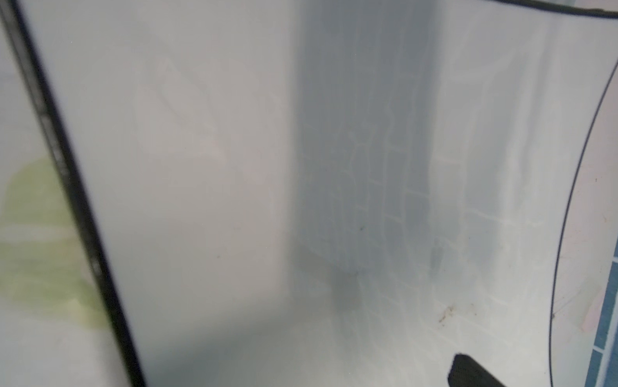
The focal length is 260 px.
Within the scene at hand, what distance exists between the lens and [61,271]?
78mm

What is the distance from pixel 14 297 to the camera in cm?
7.4

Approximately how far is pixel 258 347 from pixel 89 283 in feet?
0.20

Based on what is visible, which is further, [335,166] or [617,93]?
[617,93]

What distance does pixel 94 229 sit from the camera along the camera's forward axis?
8.0cm

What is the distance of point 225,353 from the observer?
100 mm

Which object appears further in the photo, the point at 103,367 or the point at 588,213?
the point at 588,213

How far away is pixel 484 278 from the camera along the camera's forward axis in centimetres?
17.1

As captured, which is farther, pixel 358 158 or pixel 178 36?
pixel 358 158

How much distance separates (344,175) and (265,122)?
1.51 inches

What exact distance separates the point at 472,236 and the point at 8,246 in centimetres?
20.1

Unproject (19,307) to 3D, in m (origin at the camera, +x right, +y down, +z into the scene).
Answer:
(-0.080, 0.030, 0.074)

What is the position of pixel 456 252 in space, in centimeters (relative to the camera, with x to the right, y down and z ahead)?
(9.0, 3.4, 15.3)

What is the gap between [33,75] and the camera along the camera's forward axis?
0.07 m

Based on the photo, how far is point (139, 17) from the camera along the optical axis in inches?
3.09

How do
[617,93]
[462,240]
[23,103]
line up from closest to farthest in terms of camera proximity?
1. [23,103]
2. [462,240]
3. [617,93]

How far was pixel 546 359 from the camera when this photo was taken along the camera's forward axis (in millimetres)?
243

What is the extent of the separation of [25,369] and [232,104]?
9.5 centimetres

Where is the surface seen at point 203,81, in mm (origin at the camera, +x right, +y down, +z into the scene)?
(-33, -32, 87)

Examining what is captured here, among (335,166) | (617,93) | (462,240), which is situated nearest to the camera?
(335,166)

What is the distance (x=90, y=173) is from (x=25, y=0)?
3.9 cm

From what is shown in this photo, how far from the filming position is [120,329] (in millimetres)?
85

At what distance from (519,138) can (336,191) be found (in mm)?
136
